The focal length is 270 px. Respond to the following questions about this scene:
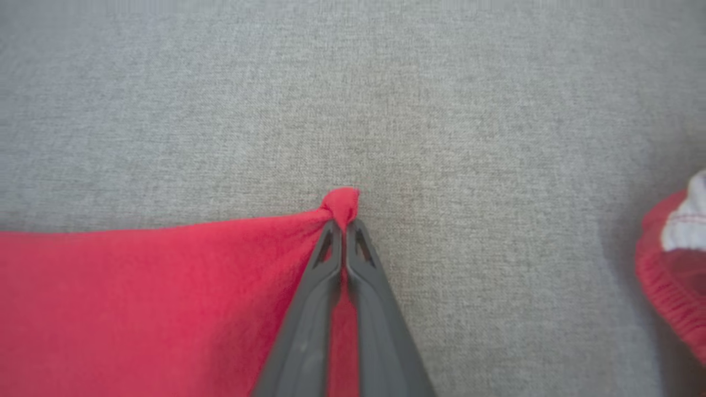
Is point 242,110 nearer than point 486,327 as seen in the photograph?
No

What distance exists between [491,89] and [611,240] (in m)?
0.080

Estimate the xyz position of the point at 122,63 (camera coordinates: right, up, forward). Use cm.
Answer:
(-12.3, 8.4, 13.9)

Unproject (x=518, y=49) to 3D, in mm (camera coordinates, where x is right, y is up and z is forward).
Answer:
(81, 83, 129)

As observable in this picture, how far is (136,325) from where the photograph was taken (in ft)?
0.331

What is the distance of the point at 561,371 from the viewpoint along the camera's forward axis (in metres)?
0.092

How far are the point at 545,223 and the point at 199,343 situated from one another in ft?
0.461

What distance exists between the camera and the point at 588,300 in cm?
9.7

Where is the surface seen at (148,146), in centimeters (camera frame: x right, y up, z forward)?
(-9.4, 3.4, 12.3)

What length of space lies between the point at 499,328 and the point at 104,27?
25.7 cm

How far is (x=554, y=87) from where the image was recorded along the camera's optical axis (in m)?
0.122

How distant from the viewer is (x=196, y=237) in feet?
0.351

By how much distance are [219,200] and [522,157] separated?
0.128 m

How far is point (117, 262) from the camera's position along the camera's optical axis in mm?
106

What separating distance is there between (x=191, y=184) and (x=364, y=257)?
83 mm

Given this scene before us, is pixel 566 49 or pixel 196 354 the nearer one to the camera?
pixel 196 354

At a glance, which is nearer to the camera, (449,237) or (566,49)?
(449,237)

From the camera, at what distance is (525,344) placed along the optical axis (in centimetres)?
9.5

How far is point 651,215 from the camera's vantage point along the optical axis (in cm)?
9.4

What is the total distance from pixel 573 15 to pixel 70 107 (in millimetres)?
269

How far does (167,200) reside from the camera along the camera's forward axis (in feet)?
0.376
